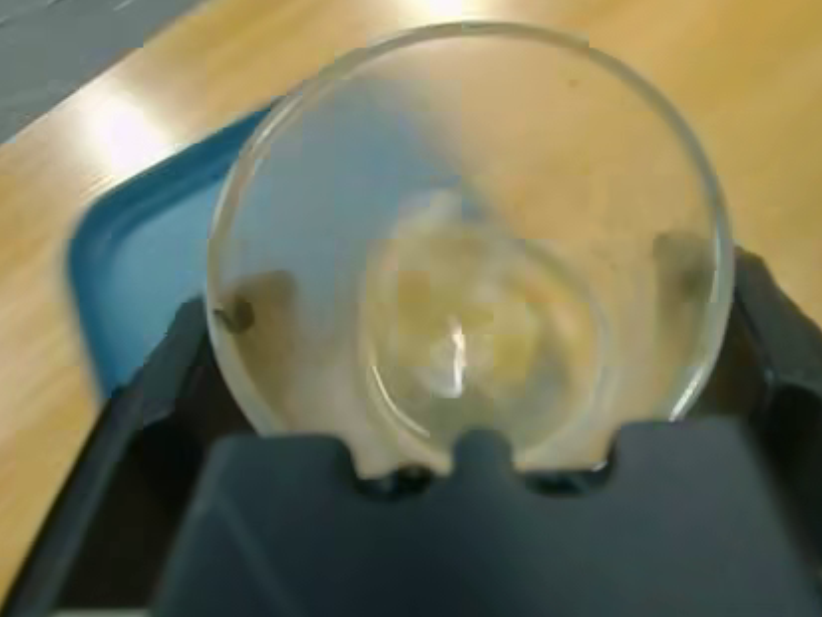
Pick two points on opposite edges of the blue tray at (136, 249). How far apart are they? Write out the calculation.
Actual size ≈ 12.0 cm
Opposite edges: (81, 326), (262, 109)
Size in the image = √((262 - 81)² + (326 - 109)²) = 283 px
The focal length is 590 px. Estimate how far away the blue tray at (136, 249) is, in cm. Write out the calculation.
Distance = focal length · actual size / size in the image = 590 · 12.0 / 283 = 25.0 cm
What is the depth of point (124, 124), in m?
0.284
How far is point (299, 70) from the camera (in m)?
0.276
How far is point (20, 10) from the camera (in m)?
1.446
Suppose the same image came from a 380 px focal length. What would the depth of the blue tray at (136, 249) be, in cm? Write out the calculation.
Distance = focal length · actual size / size in the image = 380 · 12.0 / 283 = 16.1 cm
